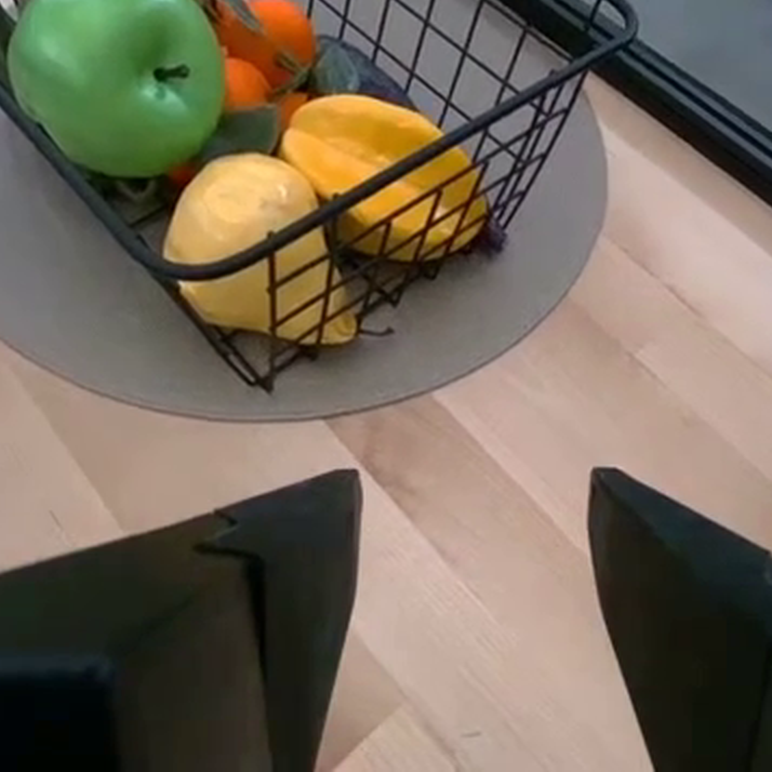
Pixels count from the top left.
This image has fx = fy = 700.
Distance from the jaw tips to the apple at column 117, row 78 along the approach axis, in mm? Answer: I'd say 194 mm.
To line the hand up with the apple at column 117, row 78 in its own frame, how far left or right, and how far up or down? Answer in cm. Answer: Shift 12.5 cm to the left and 7.0 cm up.
